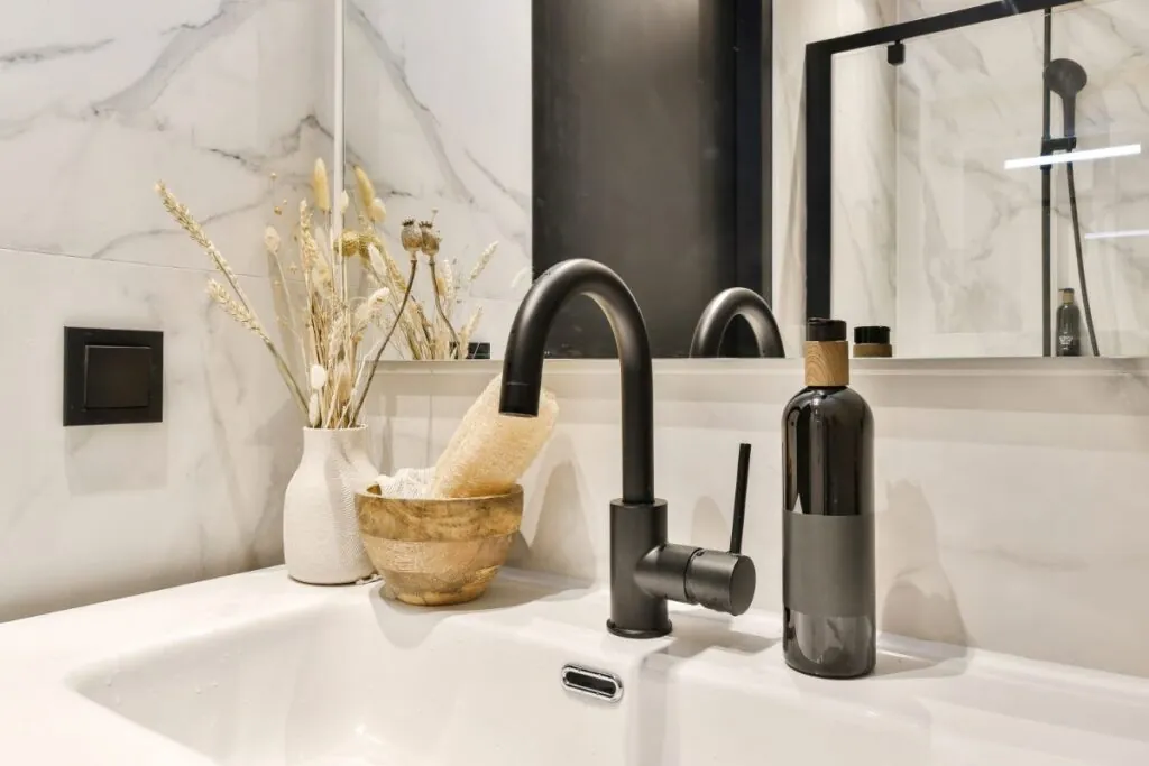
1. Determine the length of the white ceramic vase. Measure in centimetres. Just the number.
13.5
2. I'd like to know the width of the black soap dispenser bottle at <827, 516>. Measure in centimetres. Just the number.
5.8
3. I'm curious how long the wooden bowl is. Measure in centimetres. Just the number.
11.5
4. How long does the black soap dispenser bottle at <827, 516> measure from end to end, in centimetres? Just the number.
23.1
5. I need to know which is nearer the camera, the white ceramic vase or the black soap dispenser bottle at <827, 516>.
black soap dispenser bottle
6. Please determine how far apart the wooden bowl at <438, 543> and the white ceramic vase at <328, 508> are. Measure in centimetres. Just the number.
14.6
